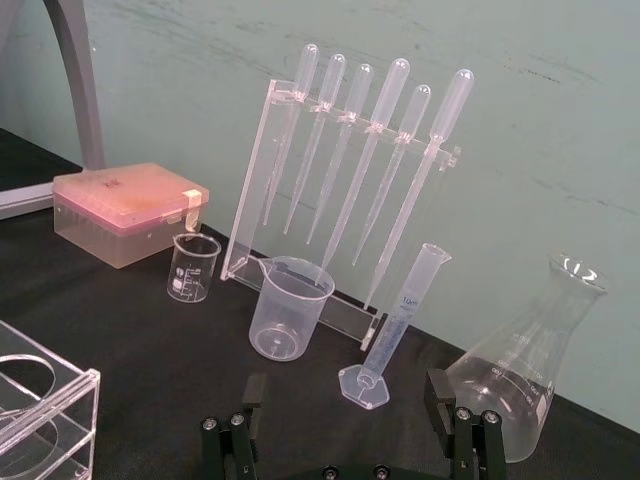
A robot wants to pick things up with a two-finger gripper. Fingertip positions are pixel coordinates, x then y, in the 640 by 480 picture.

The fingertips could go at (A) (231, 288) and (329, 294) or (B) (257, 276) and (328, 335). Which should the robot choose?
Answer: B

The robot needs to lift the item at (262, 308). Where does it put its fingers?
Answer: [[239, 288], [335, 321]]

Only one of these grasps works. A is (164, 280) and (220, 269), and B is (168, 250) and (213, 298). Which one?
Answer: B

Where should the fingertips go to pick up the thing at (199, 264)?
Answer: [[170, 250], [214, 297]]

